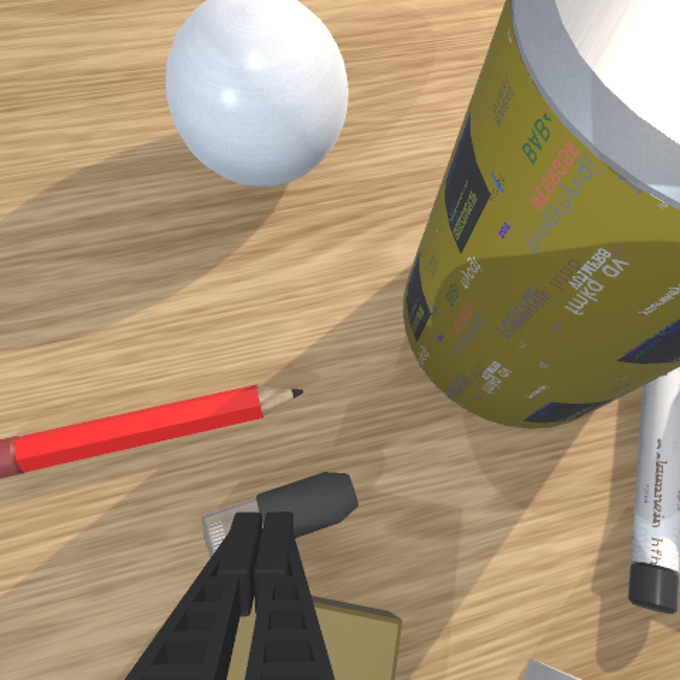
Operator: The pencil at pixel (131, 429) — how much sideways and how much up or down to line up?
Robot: left 3.9 cm and up 1.3 cm
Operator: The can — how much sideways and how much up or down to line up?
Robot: right 5.4 cm and up 7.3 cm
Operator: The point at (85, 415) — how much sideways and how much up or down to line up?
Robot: left 5.7 cm and up 1.3 cm
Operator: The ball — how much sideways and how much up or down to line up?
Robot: left 0.4 cm and up 10.4 cm
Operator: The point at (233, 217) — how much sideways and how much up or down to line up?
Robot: left 1.8 cm and up 7.0 cm
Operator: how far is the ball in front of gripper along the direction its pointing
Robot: 4.7 cm
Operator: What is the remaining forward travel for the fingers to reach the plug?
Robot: 1.8 cm
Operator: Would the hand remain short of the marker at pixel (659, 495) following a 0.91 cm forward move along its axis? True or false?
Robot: true
